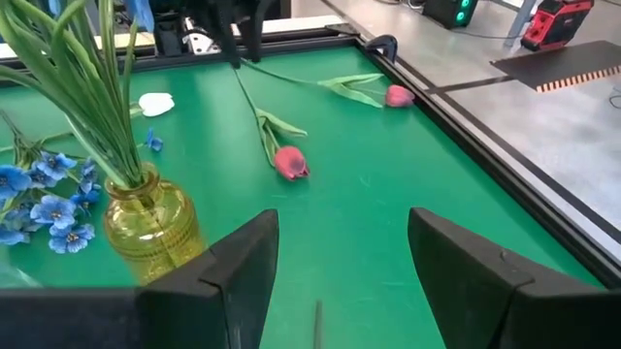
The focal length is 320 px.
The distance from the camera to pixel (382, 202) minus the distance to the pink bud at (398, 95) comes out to -13.6 centimetres.
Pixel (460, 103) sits 214.4 centimetres from the camera.
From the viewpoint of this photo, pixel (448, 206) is 36.3 centimetres away.
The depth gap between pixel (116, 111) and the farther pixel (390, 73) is 39.2 centimetres.
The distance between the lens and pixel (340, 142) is 43.5 centimetres.
